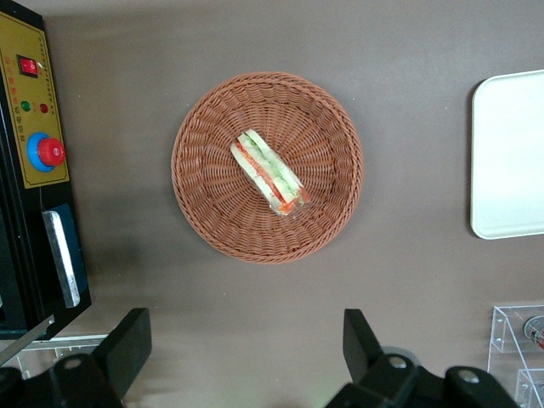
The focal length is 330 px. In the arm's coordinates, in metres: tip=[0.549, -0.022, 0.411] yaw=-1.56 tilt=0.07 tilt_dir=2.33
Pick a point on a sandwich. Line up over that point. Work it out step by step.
Sandwich: at (269, 172)
Where the gripper would land: (274, 202)
Offset right in the picture ≈ -0.009 m
Offset up in the picture ≈ 0.036 m
Picture right, in the arm's axes = (cos(yaw), sin(yaw)) = (cos(-1.56), sin(-1.56)) = (0.011, -1.000)
Picture up, in the arm's axes = (-sin(yaw), cos(yaw)) = (1.000, 0.011)
Move = offset right · picture right + offset up · picture up = -0.009 · (0.011, -1.000) + 0.036 · (1.000, 0.011) = (0.036, 0.009) m
Target = tip + move = (0.549, -0.022) + (0.036, 0.009) = (0.585, -0.013) m
Length of the move = √(0.036² + 0.009²) = 0.037 m
Lined up before moving (within 0.02 m)? 0.037 ≥ 0.02, so no
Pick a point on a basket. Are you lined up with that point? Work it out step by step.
Basket: at (195, 195)
Where the gripper would land: (274, 202)
Offset right in the picture ≈ -0.133 m
Offset up in the picture ≈ -0.007 m, ignoring height (the point only appears above the landing spot because of the viewpoint)
Picture right, in the arm's axes = (cos(yaw), sin(yaw)) = (cos(-1.56), sin(-1.56)) = (0.011, -1.000)
Picture up, in the arm's axes = (-sin(yaw), cos(yaw)) = (1.000, 0.011)
Move = offset right · picture right + offset up · picture up = -0.133 · (0.011, -1.000) + (-0.007) · (1.000, 0.011) = (-0.008, 0.133) m
Target = tip + move = (0.549, -0.022) + (-0.008, 0.133) = (0.541, 0.111) m
Length of the move = √((-0.008)² + 0.133²) = 0.133 m
Lined up (within 0.02 m)? 0.133 ≥ 0.02, so no
